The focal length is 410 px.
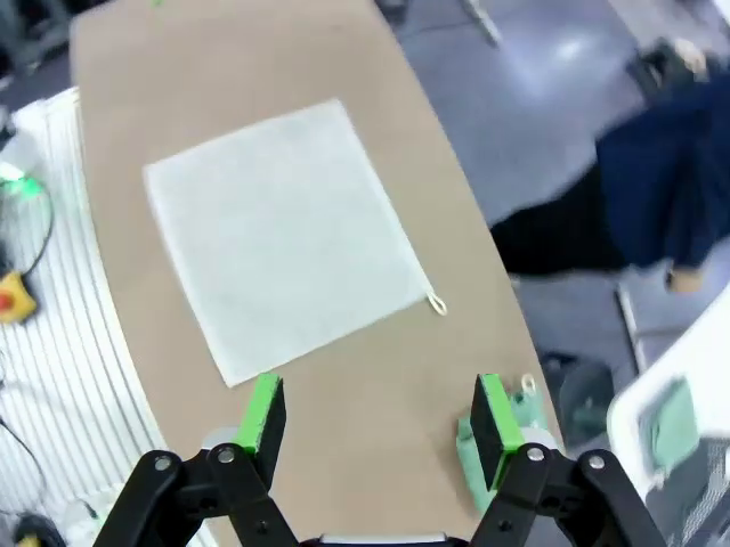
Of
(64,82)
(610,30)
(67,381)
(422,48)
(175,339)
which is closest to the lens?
(175,339)

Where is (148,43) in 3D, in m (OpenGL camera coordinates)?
(-0.395, 0.432, -0.590)

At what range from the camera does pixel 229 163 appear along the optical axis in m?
0.593

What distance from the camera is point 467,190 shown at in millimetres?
681

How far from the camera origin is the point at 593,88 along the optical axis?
6.751 ft

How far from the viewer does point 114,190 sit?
1.784 feet

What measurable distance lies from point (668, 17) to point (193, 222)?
150.89 inches

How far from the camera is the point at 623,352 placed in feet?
5.908

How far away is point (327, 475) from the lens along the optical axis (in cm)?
55.7

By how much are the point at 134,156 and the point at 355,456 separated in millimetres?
571

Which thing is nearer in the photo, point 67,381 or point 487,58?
point 67,381

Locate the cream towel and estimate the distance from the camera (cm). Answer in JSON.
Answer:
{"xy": [286, 234], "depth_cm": 59.7}

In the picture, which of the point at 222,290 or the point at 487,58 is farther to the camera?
the point at 487,58

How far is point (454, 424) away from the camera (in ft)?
2.012

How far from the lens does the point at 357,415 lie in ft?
1.905

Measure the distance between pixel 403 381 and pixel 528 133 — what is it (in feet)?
5.543

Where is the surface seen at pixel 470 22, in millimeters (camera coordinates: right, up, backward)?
(568, 1416, -1900)

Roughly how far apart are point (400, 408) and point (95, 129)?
2.193 ft
